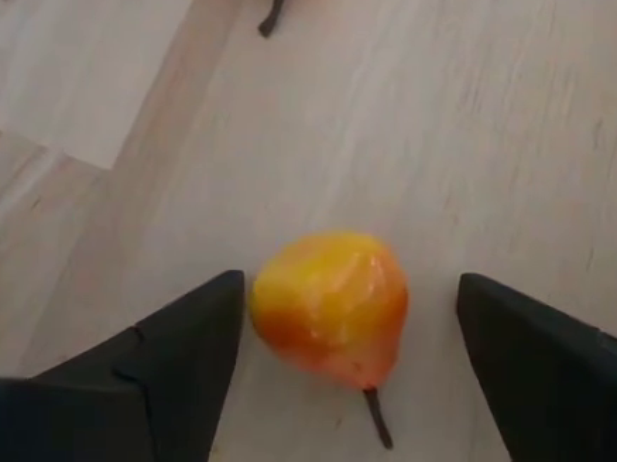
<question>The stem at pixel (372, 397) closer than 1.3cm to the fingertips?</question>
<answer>no</answer>
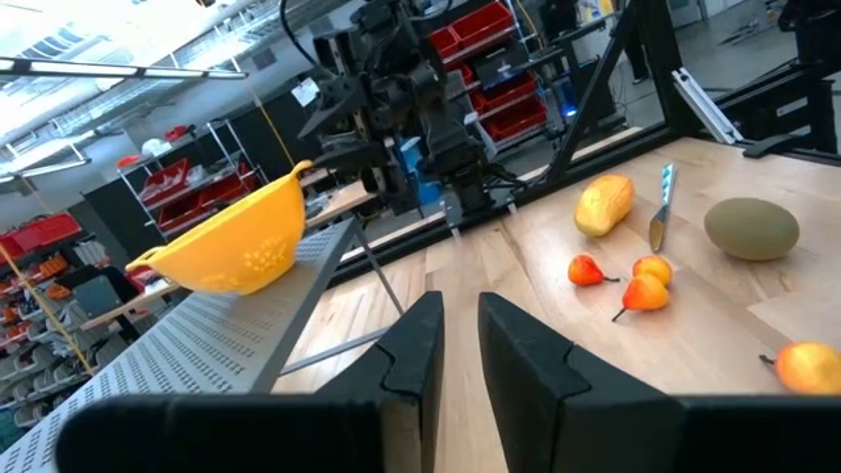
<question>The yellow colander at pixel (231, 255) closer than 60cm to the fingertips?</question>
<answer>yes</answer>
